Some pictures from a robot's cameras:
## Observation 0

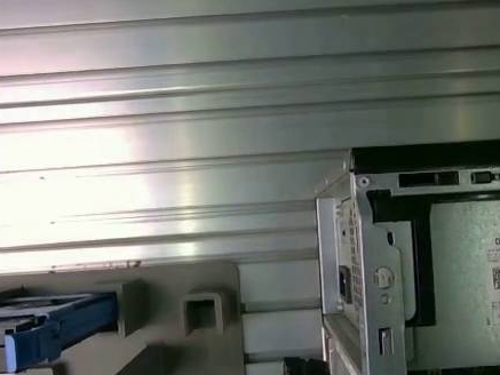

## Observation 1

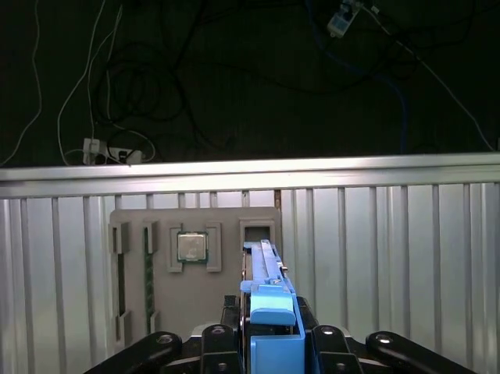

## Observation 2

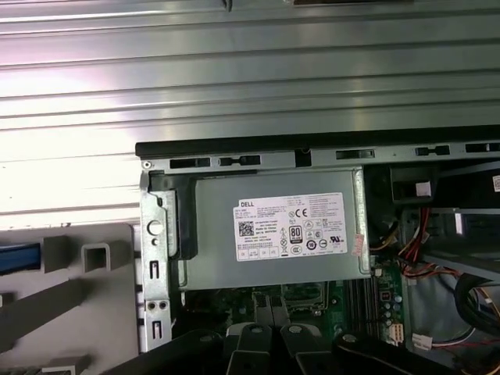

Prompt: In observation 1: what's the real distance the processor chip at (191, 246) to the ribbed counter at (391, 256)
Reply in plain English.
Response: approx 9.8 in

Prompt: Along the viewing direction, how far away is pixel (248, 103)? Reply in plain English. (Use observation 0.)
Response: Maybe 14.8 in.

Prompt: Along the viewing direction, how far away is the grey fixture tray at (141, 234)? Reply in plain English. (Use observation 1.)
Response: About 14.7 in.

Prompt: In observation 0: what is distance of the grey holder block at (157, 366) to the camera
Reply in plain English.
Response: It's roughly 13.3 in from the lens.

